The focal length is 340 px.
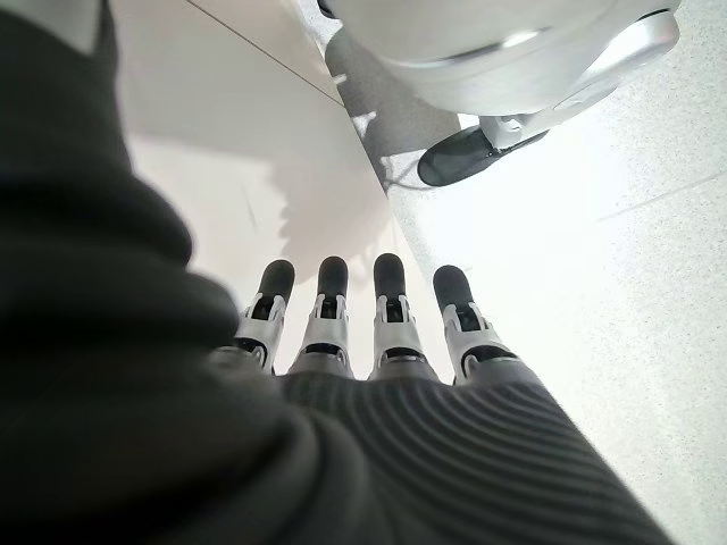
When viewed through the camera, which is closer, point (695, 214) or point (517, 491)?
point (517, 491)

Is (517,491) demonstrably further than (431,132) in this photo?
No

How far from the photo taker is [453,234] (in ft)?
1.748

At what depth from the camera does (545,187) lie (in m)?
0.483

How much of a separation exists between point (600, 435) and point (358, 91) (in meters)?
0.659

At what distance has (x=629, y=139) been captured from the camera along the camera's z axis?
1.448 ft

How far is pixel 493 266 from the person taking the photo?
1.723 feet

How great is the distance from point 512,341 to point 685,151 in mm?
333

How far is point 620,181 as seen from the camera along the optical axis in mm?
454

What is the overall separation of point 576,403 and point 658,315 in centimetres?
17.4

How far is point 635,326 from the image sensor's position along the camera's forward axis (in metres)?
0.483

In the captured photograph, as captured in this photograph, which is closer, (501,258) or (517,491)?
(517,491)

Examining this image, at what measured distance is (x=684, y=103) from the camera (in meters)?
0.413

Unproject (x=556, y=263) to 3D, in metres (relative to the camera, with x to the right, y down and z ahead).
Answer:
(0.328, -0.015, 0.498)

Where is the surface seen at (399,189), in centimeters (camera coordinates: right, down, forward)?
(10.5, -13.7, 54.2)

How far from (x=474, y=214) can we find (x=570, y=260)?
0.151 metres

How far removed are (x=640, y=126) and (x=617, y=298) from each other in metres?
0.232

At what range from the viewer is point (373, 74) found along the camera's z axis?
0.518 metres

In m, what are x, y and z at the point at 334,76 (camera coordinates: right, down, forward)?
(0.001, -0.311, 0.532)

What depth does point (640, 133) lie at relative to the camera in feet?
1.431

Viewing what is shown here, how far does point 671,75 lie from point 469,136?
0.249 metres
